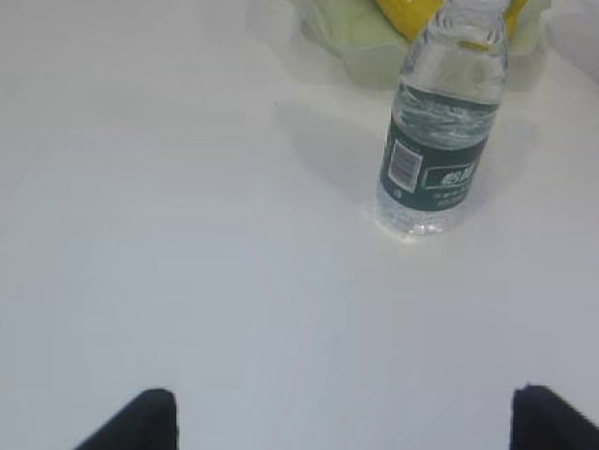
Prompt: Determine the left-right offset of the bottle located at (x=445, y=104) from the fingertips. Report lengths in m. Number only. Positive means left.
Response: -0.057

Prompt: What is the forward (approach-axis) distance from the jaw tips to the bottle located at (x=445, y=104), in m? Number only.
Response: 0.270

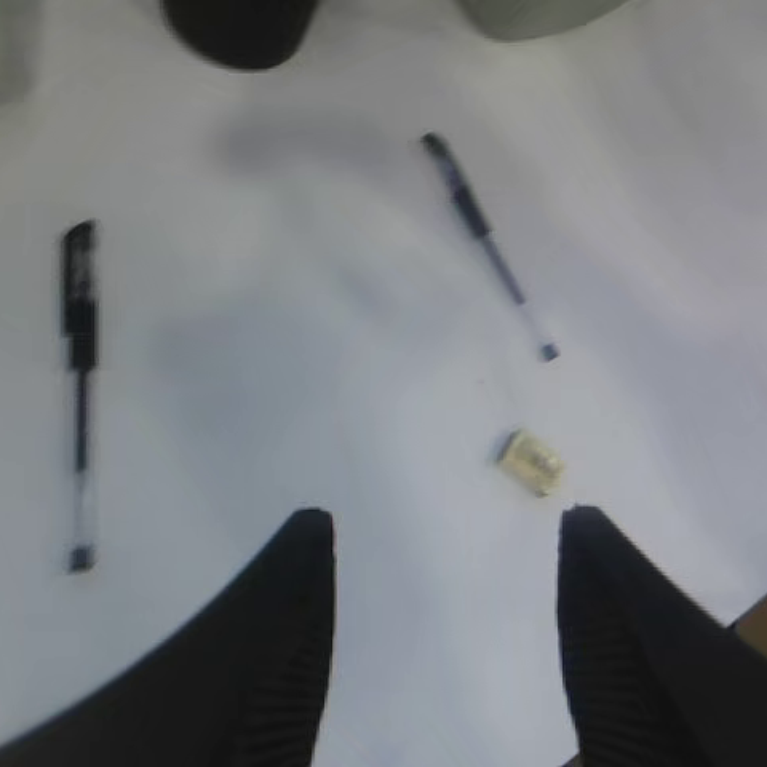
Prompt: Determine the left-right offset of the eraser located at (x=531, y=462) from the fingertips. Report lengths in m. Number only. Positive means left.
Response: -0.049

Prompt: What is the forward (approach-axis) distance from the jaw tips to the eraser located at (x=531, y=462), in m? Number only.
Response: 0.275

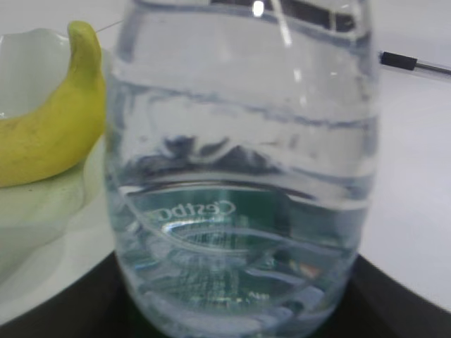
Prompt: Determine the left-right offset of the bottle located at (x=239, y=177) from the fingertips. Report lengths in m. Number only. Positive means left.
Response: -0.006

Prompt: What is the forward (approach-axis) distance from the jaw tips to the bottle located at (x=239, y=177), in m? Number only.
Response: 0.085

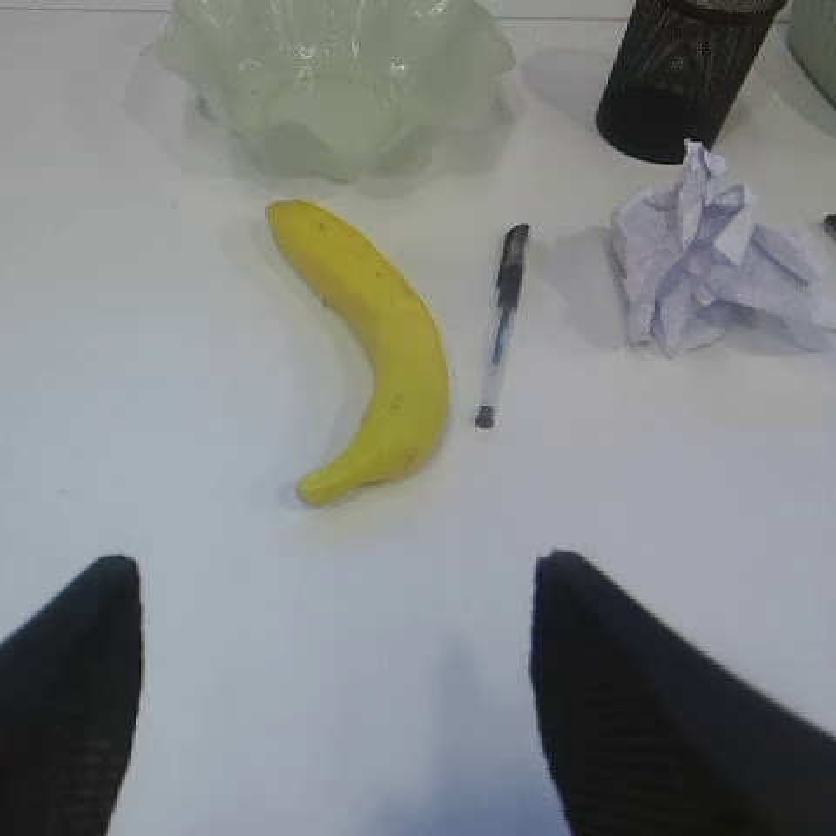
Prompt: Determine the left-right offset of the yellow banana located at (x=384, y=357) from the fingertips. Report lengths in m. Number only. Positive means left.
Response: -0.026

Prompt: What is the forward (approach-axis) distance from the jaw tips to the yellow banana located at (x=384, y=357), in m? Number only.
Response: 0.287

